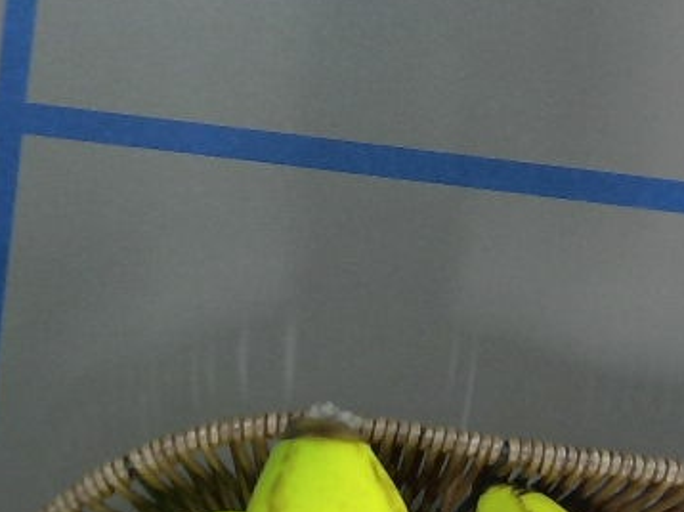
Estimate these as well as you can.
Is the point at 331,10 more distant from the camera than 70 cm? Yes or no? no
What's the depth to the point at 476,37? Reply in plain English. The point at 476,37 lies at roughly 28.9 cm from the camera.
the depth at the point at 109,180? Reply in plain English. In camera coordinates, the point at 109,180 has a depth of 28.0 cm.
distance camera the point at 300,394
Reply in plain English. The distance between the lens and the point at 300,394 is 28.3 cm.
The point at 375,501 or the point at 455,404: which one is nearer the camera? Reply in plain English. Looking at the point at 375,501 and the point at 455,404, what sits nearer the lens is the point at 375,501.
